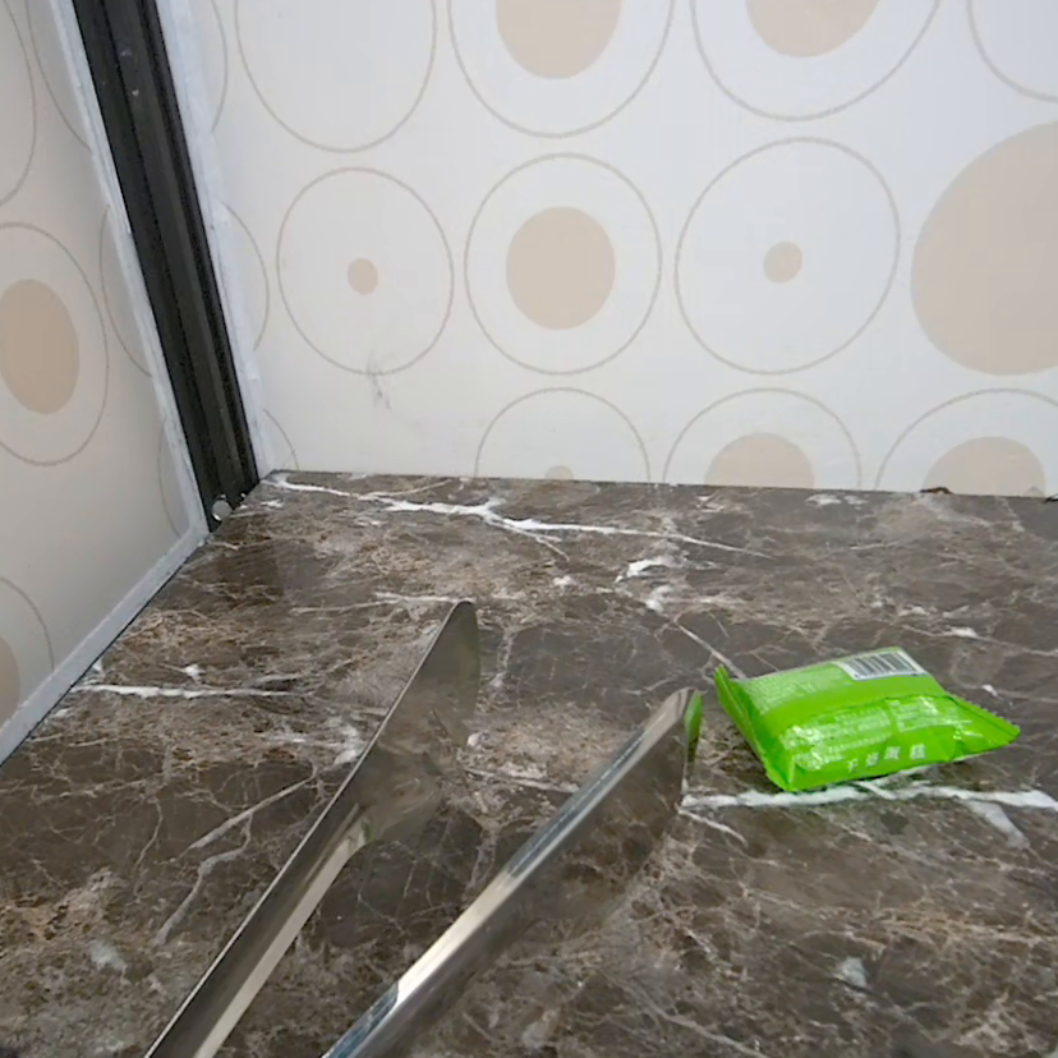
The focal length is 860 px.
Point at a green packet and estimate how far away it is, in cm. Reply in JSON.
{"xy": [858, 716], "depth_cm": 27.5}
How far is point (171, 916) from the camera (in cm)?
26.2
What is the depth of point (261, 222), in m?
0.482
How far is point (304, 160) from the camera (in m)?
0.459
